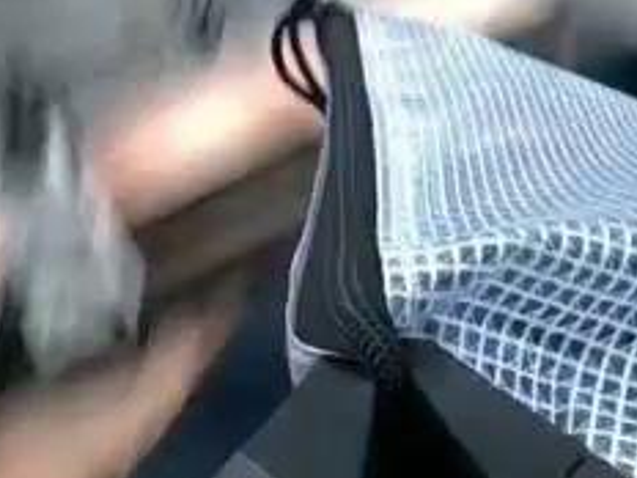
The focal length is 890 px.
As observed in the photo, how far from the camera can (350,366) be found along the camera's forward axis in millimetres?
95

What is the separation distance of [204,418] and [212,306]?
0.07 meters

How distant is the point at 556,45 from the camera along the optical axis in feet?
1.91

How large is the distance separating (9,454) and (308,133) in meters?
0.25

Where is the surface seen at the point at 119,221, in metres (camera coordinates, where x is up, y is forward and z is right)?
(0.010, 0.512, -0.114)

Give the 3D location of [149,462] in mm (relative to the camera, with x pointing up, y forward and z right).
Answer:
(-97, 387, -73)

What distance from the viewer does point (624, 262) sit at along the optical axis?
4.87 inches

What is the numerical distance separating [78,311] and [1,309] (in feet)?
0.14

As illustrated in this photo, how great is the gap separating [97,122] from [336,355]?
21.26 inches

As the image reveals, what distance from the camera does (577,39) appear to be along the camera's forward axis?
580 millimetres

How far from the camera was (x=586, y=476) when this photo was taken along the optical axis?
0.231 feet

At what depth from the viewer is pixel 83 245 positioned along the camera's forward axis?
1.549 ft

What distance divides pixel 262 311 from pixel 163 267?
0.208 ft

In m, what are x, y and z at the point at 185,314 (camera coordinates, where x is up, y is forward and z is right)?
(-0.038, 0.451, -0.067)

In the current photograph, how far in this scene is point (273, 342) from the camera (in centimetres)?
42.3

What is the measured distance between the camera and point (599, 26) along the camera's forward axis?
0.59 metres

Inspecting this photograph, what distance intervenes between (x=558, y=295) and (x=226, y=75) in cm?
51.8

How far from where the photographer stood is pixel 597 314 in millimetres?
125
